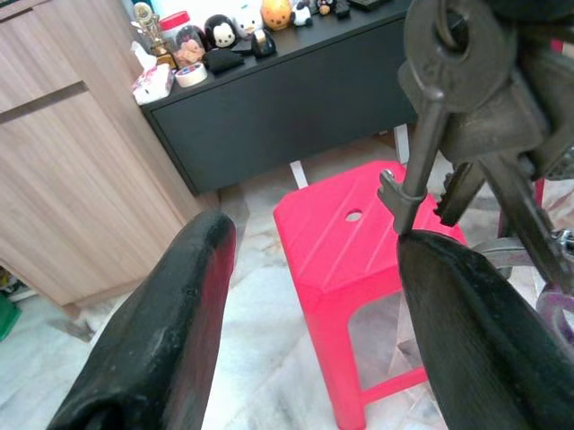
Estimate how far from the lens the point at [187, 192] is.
Approximately 118.3 cm
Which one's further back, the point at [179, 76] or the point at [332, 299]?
The point at [179, 76]
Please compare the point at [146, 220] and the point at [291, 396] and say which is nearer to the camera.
The point at [291, 396]
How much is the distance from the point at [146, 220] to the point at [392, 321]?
Approximately 73.9 cm
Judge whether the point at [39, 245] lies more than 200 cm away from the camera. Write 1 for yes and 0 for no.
0
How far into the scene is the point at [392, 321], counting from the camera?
Approximately 91.9 cm
